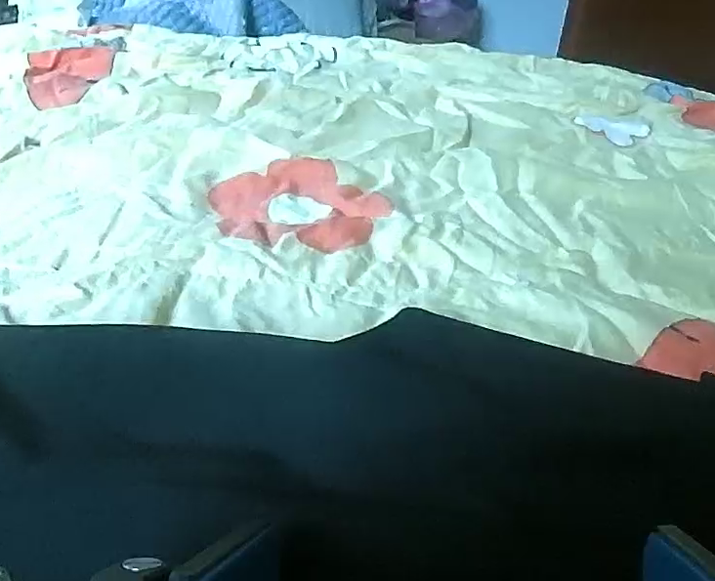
Which one's further back, the spot at (322, 165) or the spot at (452, 33)?
a: the spot at (322, 165)
b: the spot at (452, 33)
b
Which is closer to where the photo was taken from, the spot at (41, 263) or the spot at (511, 65)?
a: the spot at (511, 65)
b: the spot at (41, 263)
b
Let me know the depth of the spot at (512, 181).
a: 41.8 cm
b: 28.2 cm
a
